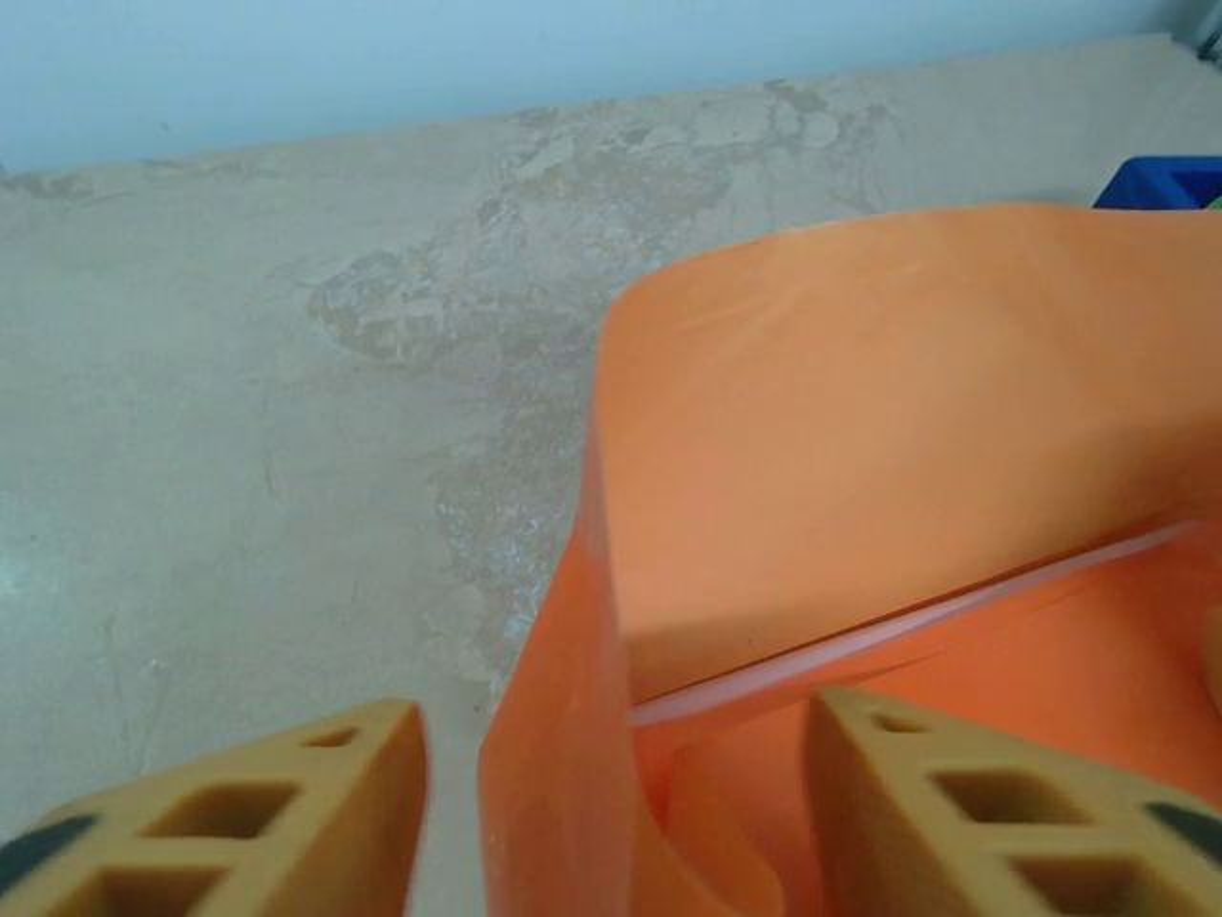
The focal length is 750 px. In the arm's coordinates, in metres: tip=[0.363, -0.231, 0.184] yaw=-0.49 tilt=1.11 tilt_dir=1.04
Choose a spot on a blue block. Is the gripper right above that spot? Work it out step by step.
Blue block: at (1152, 182)
Spot straight below the gripper: (568, 896)
Gap right in the image: about 0.261 m
Gap up in the image: about 0.281 m
Image right, in the arm's axes = (cos(yaw), sin(yaw)) = (cos(-0.49), sin(-0.49)) = (0.882, -0.471)
Image up, in the arm's axes = (-sin(yaw), cos(yaw)) = (0.471, 0.882)
Move = gap right * image right + gap up * image up = 0.261 * (0.882, -0.471) + 0.281 * (0.471, 0.882) = (0.363, 0.125) m
Goal = tip + move = (0.363, -0.231) + (0.363, 0.125) = (0.726, -0.106) m
Length of the move = sqrt(0.363^2 + 0.125^2) = 0.384 m
Lined up (within 0.02 m)? 0.384 >= 0.02, so no
